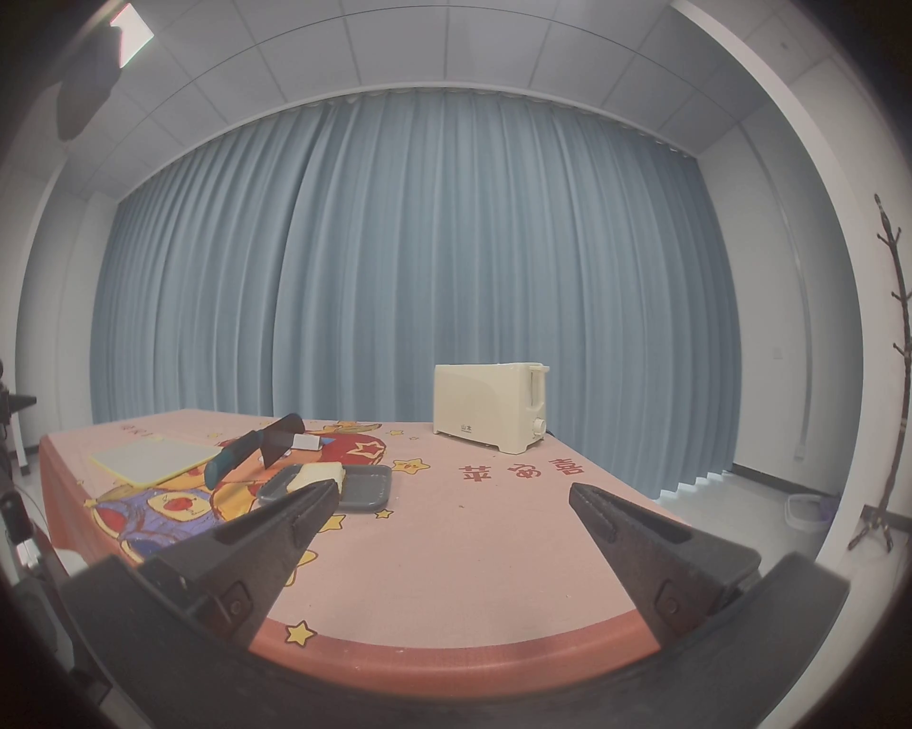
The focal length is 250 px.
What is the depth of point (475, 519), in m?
0.22
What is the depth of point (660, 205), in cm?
117.8
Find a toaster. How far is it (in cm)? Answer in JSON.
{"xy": [482, 403], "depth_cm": 44.5}
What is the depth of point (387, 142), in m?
1.11
